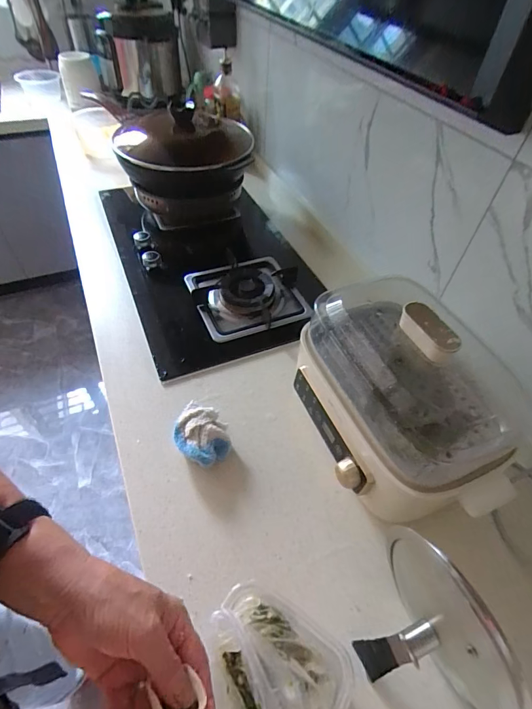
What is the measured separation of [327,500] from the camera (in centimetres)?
55.3

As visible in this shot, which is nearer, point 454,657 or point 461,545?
point 454,657

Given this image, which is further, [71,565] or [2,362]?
[2,362]

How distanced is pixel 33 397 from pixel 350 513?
165.8 centimetres

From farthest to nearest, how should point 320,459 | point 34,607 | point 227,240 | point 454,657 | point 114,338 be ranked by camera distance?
1. point 227,240
2. point 114,338
3. point 320,459
4. point 454,657
5. point 34,607

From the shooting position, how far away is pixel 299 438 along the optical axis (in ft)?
2.028

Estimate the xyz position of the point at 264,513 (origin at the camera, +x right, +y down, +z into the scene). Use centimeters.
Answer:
(-0.2, 23.0, 54.1)

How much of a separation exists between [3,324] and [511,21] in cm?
219.7

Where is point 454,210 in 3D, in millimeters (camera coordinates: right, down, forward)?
(316, -243, 627)

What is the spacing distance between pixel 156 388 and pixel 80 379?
49.65 inches

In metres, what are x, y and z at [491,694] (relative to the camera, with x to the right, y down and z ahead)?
(0.211, 0.318, 0.349)

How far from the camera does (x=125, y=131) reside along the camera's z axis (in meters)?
1.009

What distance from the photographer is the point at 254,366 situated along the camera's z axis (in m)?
0.707

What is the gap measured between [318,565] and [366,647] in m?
0.100

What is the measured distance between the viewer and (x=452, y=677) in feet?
1.225

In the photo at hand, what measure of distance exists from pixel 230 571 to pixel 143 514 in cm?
14.4

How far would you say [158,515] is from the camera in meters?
0.524

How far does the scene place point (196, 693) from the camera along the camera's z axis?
10.83 inches

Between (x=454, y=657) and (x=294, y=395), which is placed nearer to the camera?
(x=454, y=657)

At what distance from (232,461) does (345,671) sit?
0.951 ft

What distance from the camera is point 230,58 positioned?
1086 millimetres

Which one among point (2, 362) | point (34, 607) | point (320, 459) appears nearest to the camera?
point (34, 607)

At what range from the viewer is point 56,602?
27.0 centimetres
